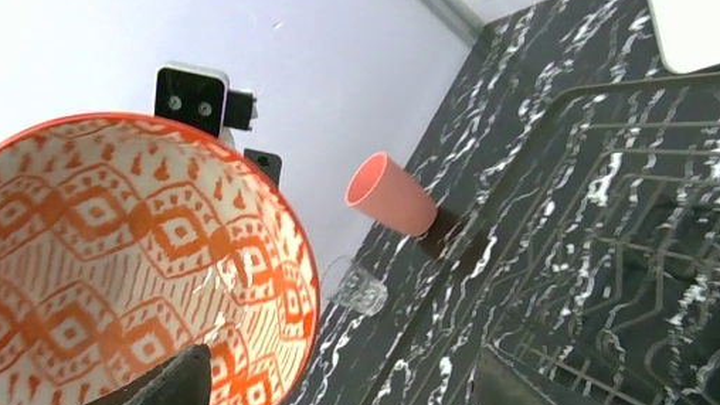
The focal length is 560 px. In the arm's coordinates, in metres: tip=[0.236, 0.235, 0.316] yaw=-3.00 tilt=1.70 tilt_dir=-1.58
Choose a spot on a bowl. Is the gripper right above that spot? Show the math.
Bowl: pixel (112, 241)
Going straight down, the gripper lands: below the image
Gap right in the image ≈ -0.061 m
Gap up in the image ≈ 0.068 m
Image right, in the arm's axes = (cos(yaw), sin(yaw)) = (cos(-3.00), sin(-3.00)) = (-0.990, -0.141)
Image up, in the arm's axes = (-sin(yaw), cos(yaw)) = (0.141, -0.990)
Move = gap right * image right + gap up * image up = -0.061 * (-0.990, -0.141) + 0.068 * (0.141, -0.990) = (0.070, -0.059) m
Target = tip + move = (0.236, 0.235) + (0.070, -0.059) = (0.306, 0.176) m
Distance to move = sqrt(0.070^2 + (-0.059)^2) = 0.092 m
Lined up (within 0.02 m)? 0.092 >= 0.02, so no
